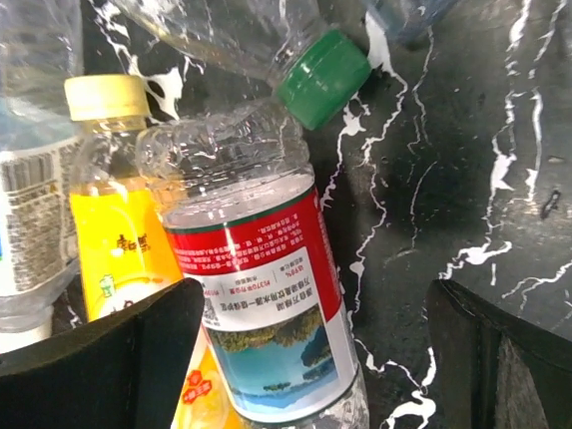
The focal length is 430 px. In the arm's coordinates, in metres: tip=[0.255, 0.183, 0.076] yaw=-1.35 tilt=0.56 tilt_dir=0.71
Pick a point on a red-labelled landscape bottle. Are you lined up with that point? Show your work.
Red-labelled landscape bottle: at (263, 293)
Going straight down, the gripper lands at: (334, 255)
Gap right in the image ≈ -0.020 m
Gap up in the image ≈ -0.007 m
Image right, in the arm's axes = (cos(yaw), sin(yaw)) = (cos(-1.35), sin(-1.35)) = (0.219, -0.976)
Image up, in the arm's axes = (-sin(yaw), cos(yaw)) = (0.976, 0.219)
Move = gap right * image right + gap up * image up = -0.020 * (0.219, -0.976) + (-0.007) * (0.976, 0.219) = (-0.011, 0.018) m
Target = tip + move = (0.255, 0.183) + (-0.011, 0.018) = (0.244, 0.201) m
Distance to move = sqrt((-0.011)^2 + 0.018^2) = 0.021 m
Lined up (within 0.02 m)? 0.021 >= 0.02, so no
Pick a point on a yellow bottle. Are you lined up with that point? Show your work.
Yellow bottle: at (123, 243)
Going straight down, the gripper lands at: (334, 255)
Gap right in the image ≈ -0.084 m
Gap up in the image ≈ 0.003 m
Image right, in the arm's axes = (cos(yaw), sin(yaw)) = (cos(-1.35), sin(-1.35)) = (0.219, -0.976)
Image up, in the arm's axes = (-sin(yaw), cos(yaw)) = (0.976, 0.219)
Move = gap right * image right + gap up * image up = -0.084 * (0.219, -0.976) + 0.003 * (0.976, 0.219) = (-0.015, 0.083) m
Target = tip + move = (0.255, 0.183) + (-0.015, 0.083) = (0.240, 0.266) m
Distance to move = sqrt((-0.015)^2 + 0.083^2) = 0.084 m
Lined up (within 0.02 m)? 0.084 >= 0.02, so no
